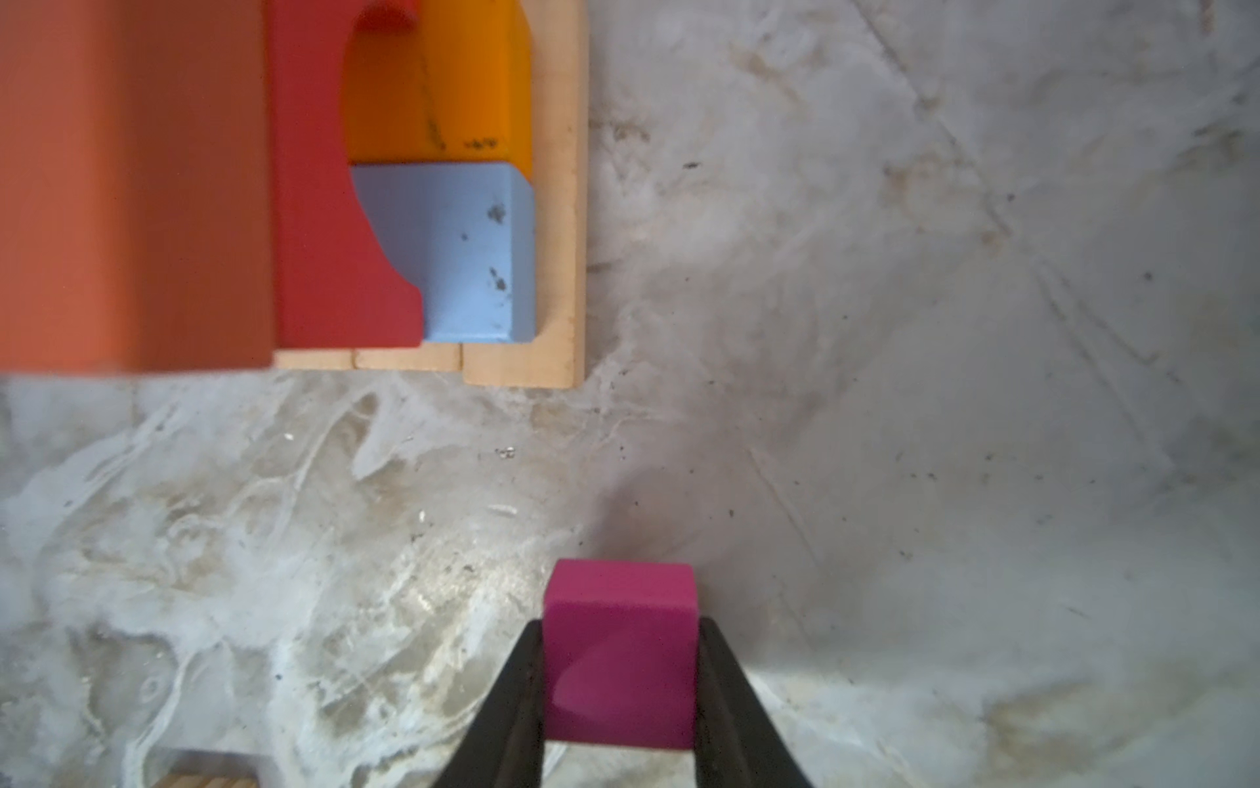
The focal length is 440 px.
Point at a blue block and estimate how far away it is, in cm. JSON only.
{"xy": [448, 215], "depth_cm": 7.7}
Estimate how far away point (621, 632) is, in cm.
8.4
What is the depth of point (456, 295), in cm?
7.8
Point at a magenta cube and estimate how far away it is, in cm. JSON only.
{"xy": [619, 609], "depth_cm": 8.4}
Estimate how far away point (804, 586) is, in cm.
10.7
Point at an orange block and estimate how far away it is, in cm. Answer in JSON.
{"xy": [453, 64], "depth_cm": 7.5}
